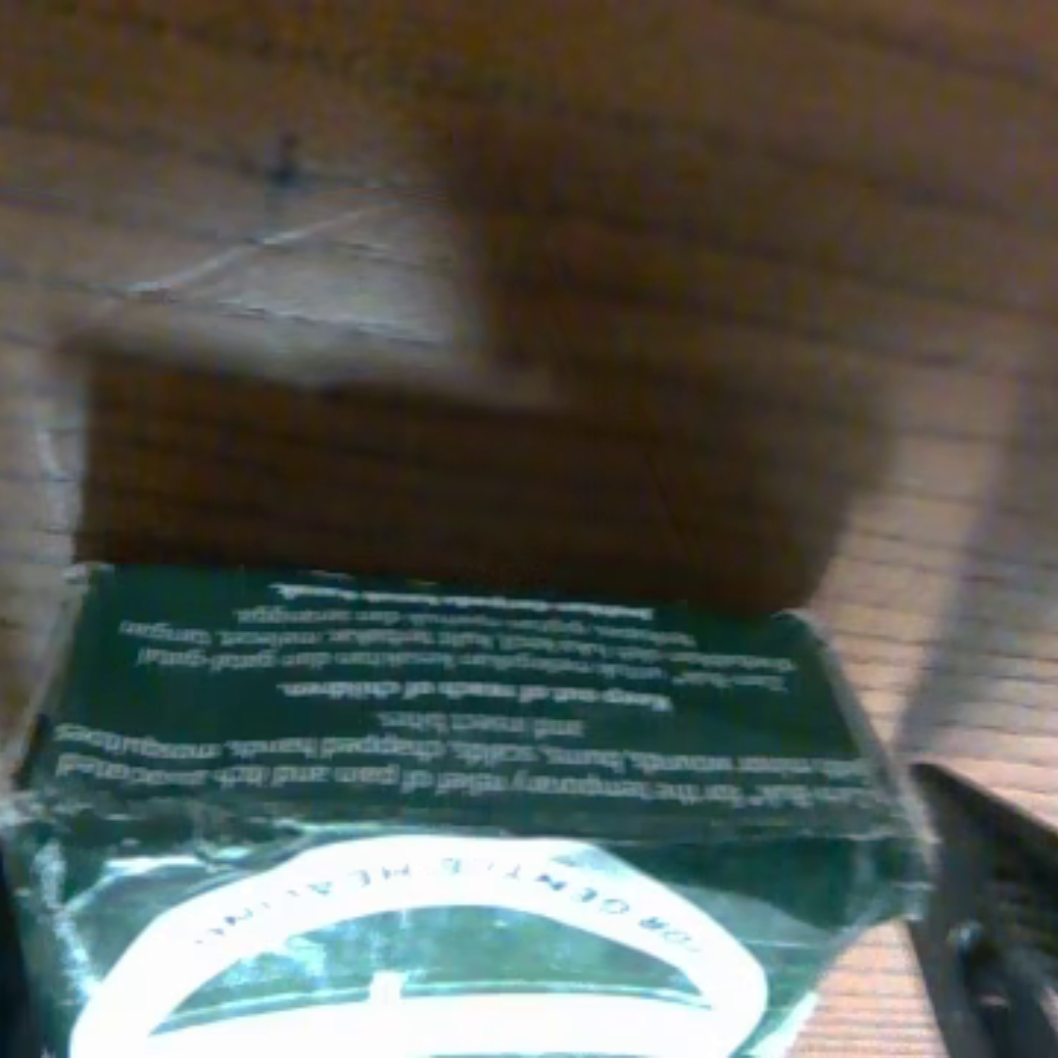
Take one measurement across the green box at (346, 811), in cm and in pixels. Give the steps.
Actual size ≈ 6.1 cm
Edges: (4, 811), (921, 811)
Size in the image = 921 − 4 = 917 px
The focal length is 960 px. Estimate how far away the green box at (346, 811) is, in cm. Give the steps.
Distance from the camera = focal length × actual size ÷ size in the image = 960 × 6.1 ÷ 917 = 6.4 cm
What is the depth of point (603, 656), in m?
0.07
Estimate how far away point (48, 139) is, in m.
0.06
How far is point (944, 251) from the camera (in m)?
0.07
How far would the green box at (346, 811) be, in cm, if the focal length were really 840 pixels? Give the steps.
Distance from the camera = focal length × actual size ÷ size in the image = 840 × 6.1 ÷ 917 = 5.6 cm
